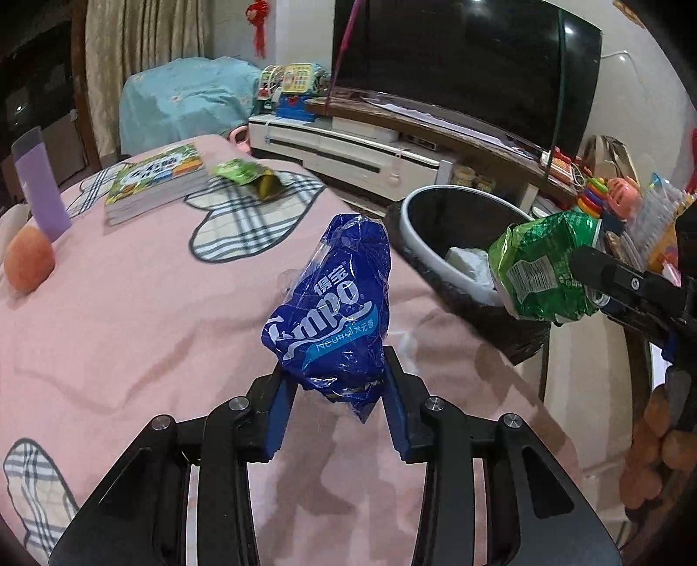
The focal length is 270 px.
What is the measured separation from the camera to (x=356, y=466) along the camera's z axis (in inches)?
4.93

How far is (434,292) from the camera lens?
0.682 ft

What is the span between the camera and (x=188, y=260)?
0.231 m

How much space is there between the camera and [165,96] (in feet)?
3.569

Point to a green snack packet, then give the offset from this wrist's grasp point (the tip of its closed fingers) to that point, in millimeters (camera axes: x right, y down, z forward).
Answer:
(244,174), offset (-112, -173, 171)

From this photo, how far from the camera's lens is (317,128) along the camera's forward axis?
3.749 ft

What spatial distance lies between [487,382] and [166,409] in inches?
8.62

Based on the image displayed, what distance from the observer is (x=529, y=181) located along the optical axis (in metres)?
0.735

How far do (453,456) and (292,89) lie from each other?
161.6 centimetres

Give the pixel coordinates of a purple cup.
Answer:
[39,183]

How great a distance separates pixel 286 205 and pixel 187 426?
0.266 m

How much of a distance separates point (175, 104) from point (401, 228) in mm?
1649

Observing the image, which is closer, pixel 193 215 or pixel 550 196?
pixel 193 215

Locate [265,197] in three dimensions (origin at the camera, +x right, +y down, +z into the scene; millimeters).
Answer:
(-81, -104, 294)

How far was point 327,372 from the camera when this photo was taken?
0.298 ft

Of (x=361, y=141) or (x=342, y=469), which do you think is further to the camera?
(x=361, y=141)

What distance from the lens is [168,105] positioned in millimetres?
1080

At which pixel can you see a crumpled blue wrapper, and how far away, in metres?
[331,305], 0.107 metres

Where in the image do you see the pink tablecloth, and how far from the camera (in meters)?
(131,314), 0.183 meters

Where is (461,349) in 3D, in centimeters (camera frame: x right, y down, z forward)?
(9.2, 4.6, 17.7)

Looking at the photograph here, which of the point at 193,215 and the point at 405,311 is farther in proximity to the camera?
the point at 193,215
